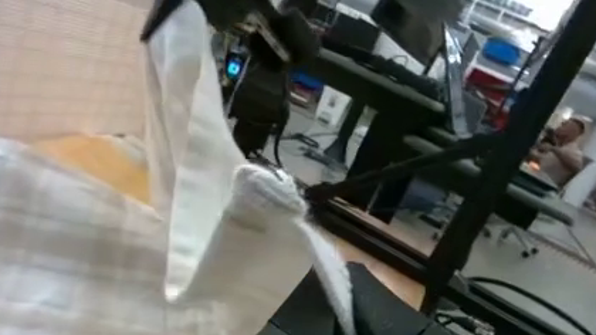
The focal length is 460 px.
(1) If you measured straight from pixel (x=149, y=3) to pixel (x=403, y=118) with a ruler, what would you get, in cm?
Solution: approximately 57.1 centimeters
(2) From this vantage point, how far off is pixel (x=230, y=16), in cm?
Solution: approximately 35.2 centimeters
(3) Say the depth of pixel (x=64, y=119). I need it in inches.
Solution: approximately 20.9 inches
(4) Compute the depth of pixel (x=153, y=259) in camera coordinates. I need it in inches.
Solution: approximately 15.0 inches
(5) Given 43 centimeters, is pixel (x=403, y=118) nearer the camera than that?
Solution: no
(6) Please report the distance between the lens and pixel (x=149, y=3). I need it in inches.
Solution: approximately 21.5 inches
